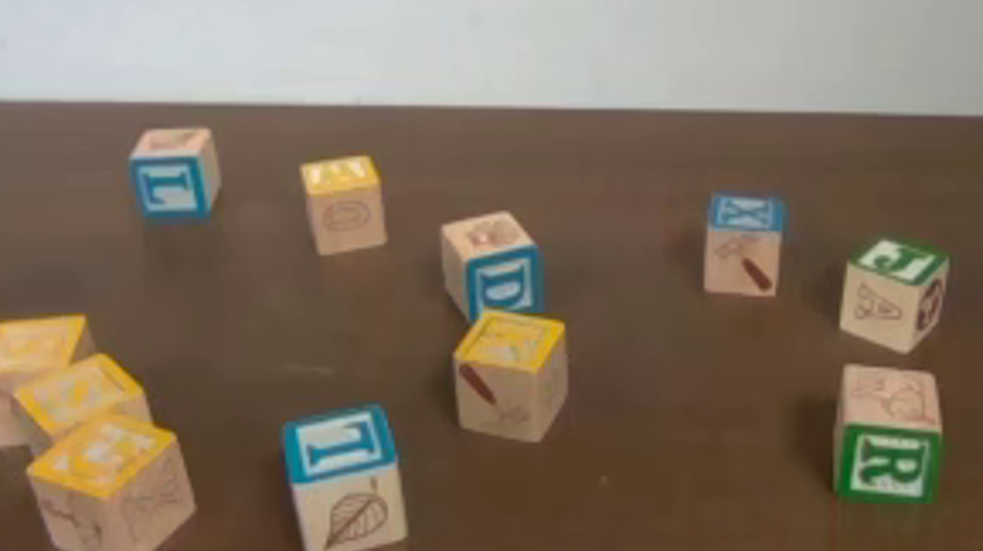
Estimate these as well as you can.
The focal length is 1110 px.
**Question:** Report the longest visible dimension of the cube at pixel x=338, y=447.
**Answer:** roughly 0.040 meters

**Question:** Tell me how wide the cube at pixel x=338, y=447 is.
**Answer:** roughly 0.028 meters

